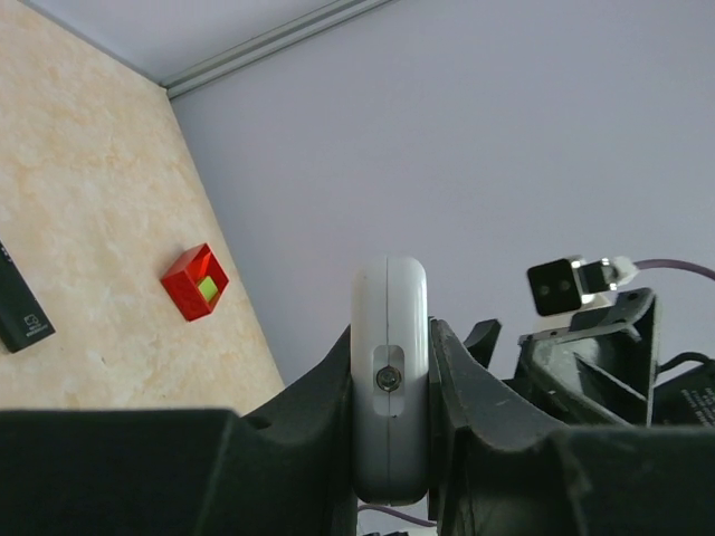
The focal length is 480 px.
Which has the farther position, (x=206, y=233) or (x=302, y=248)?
(x=302, y=248)

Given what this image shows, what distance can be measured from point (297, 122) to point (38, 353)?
0.584m

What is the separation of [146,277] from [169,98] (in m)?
0.450

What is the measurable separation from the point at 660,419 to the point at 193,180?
725 mm

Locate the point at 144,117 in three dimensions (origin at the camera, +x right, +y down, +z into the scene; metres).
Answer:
(-0.307, -0.218, 0.727)

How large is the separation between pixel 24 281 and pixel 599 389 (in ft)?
1.356

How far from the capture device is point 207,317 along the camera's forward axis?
669 millimetres

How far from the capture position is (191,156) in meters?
0.887

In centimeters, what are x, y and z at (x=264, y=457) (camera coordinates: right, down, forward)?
(-0.8, 1.7, 4.3)

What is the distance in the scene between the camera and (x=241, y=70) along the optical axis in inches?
34.37

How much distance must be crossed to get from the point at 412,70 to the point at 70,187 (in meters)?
0.561

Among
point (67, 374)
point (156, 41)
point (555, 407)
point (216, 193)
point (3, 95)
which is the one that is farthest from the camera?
point (216, 193)

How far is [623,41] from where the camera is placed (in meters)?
0.771

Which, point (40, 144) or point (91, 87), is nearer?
point (40, 144)

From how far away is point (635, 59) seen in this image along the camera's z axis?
30.29 inches

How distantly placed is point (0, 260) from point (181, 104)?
0.586m

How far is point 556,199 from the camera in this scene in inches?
31.41

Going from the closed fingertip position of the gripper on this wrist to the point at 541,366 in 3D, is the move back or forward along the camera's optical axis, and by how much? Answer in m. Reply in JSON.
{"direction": "forward", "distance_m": 0.069}

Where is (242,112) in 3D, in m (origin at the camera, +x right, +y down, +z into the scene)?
(-0.201, -0.276, 0.875)

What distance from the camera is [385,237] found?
0.844 m

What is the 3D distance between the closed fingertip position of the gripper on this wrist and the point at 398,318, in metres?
0.047

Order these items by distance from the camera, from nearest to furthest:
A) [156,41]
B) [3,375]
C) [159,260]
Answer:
[3,375], [159,260], [156,41]

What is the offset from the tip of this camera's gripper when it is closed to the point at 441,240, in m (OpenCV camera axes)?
(0.134, -0.067, 0.681)

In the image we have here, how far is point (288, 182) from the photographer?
2.842 ft

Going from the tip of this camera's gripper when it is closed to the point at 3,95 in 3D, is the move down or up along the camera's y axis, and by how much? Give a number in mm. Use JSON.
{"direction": "up", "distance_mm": 180}

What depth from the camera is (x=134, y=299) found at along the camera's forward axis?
537 mm

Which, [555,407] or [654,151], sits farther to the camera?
[654,151]
